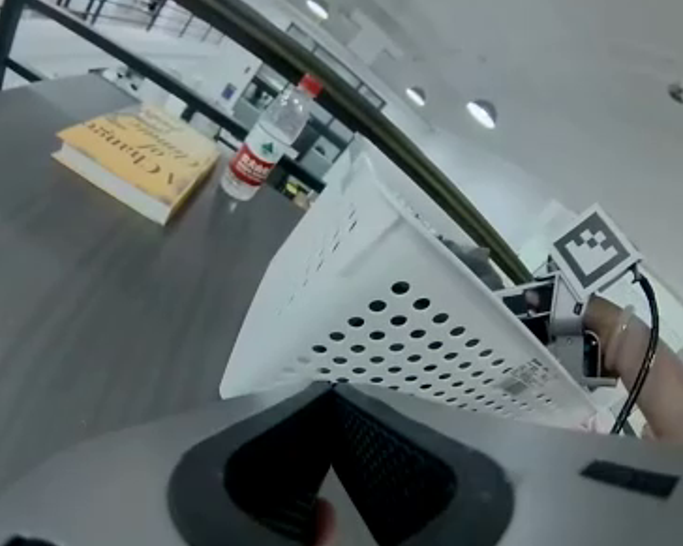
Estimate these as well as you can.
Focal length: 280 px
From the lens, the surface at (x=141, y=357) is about nineteen centimetres away.
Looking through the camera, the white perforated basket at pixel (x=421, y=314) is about fifteen centimetres away.
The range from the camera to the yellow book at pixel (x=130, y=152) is twenty-eight centimetres.
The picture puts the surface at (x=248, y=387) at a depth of twenty centimetres.
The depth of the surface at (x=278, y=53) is forty-seven centimetres.
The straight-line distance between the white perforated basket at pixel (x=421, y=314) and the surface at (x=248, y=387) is fourteen centimetres.
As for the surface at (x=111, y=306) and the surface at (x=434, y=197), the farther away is the surface at (x=434, y=197).
